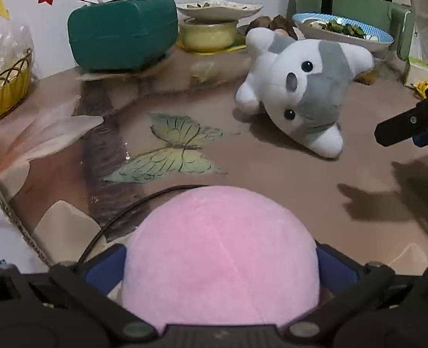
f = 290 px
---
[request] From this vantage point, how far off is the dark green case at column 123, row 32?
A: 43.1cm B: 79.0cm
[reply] A
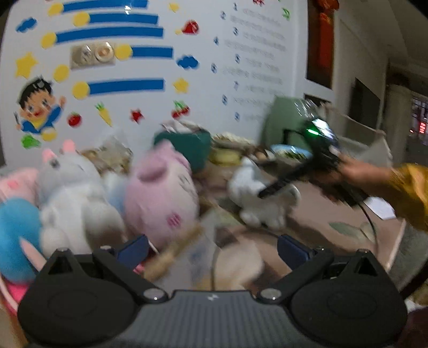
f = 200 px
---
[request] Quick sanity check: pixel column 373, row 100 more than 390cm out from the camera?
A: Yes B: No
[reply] B
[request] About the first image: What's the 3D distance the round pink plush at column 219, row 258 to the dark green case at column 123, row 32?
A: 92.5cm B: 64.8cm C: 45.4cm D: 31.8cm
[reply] C
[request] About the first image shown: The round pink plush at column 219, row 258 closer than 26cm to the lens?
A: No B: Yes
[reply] B
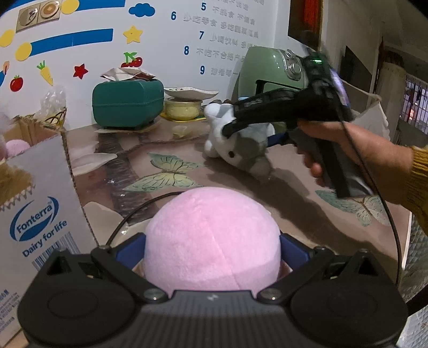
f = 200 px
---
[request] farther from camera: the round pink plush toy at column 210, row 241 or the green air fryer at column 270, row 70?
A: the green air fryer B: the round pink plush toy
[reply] A
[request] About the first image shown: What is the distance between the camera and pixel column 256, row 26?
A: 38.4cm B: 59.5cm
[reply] B
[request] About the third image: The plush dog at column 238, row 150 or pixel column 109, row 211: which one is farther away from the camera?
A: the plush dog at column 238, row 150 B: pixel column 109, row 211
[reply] A
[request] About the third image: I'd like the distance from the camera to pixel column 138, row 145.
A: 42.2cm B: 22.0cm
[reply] A
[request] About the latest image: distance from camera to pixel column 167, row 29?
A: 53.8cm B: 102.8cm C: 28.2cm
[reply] A
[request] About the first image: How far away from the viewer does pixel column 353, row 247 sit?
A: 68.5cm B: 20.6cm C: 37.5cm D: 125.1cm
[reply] B
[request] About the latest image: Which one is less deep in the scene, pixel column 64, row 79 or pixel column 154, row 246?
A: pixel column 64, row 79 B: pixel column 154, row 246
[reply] B
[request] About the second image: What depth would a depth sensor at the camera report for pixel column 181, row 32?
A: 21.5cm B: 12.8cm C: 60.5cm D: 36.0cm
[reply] C
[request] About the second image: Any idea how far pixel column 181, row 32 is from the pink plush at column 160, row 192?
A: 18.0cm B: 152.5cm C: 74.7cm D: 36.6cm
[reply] C
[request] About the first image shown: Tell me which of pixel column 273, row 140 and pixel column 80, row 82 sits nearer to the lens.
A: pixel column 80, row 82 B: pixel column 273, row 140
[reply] B
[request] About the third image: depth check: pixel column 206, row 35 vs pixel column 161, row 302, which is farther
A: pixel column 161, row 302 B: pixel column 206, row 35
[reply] B
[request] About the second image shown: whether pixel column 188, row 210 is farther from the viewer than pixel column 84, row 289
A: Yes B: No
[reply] A
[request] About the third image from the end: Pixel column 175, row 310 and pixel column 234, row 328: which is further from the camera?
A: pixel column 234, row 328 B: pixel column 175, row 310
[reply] B
